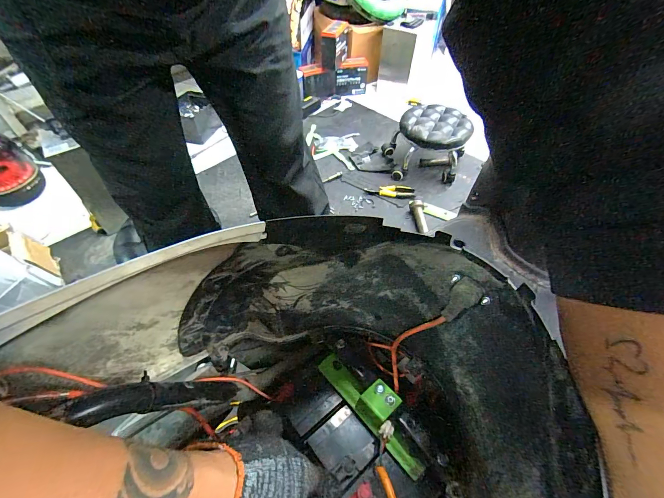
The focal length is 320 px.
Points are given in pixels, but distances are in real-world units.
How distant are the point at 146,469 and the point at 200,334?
0.237m

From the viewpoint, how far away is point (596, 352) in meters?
0.181

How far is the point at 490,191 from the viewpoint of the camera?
732mm

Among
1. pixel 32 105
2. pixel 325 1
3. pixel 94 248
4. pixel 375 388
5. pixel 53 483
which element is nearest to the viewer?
pixel 53 483

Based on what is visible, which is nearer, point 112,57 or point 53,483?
point 53,483

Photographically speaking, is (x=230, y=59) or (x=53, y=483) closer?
(x=53, y=483)

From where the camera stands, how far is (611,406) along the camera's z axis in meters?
0.177

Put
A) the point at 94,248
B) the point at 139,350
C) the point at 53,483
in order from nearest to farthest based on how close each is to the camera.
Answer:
the point at 53,483
the point at 139,350
the point at 94,248

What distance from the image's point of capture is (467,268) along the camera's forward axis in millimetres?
358

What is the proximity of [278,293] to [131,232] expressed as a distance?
2.224ft

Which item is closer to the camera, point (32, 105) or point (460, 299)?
point (460, 299)

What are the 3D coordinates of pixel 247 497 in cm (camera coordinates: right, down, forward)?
(-5.5, 16.3, 21.1)

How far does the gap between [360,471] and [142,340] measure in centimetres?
31.8

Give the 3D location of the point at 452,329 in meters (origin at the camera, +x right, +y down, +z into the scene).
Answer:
(0.146, 0.097, 0.392)

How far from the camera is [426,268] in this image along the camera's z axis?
38.3 centimetres

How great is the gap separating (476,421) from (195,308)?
0.347m

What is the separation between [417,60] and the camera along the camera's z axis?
1.709 m

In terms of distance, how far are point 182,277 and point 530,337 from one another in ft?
1.157

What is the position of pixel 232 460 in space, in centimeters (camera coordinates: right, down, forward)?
(-6.8, 14.5, 21.9)

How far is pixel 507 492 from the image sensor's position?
0.283 metres

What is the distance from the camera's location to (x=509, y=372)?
12.58 inches

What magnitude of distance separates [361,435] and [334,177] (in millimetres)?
1029

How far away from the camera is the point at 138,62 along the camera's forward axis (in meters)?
0.431
